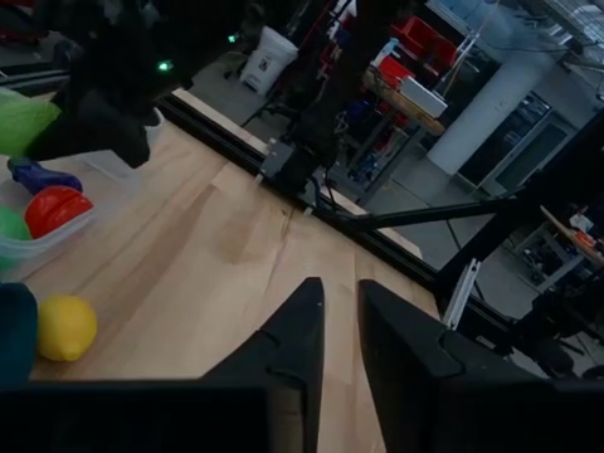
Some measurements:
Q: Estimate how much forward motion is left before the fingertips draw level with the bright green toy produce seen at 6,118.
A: About 23.2 centimeters.
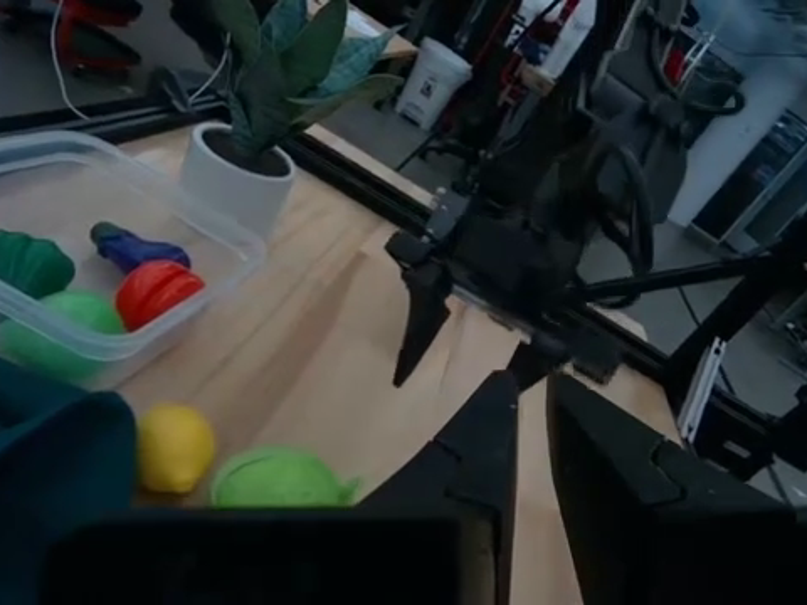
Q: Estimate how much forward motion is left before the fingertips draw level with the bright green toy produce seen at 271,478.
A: About 14.9 centimeters.
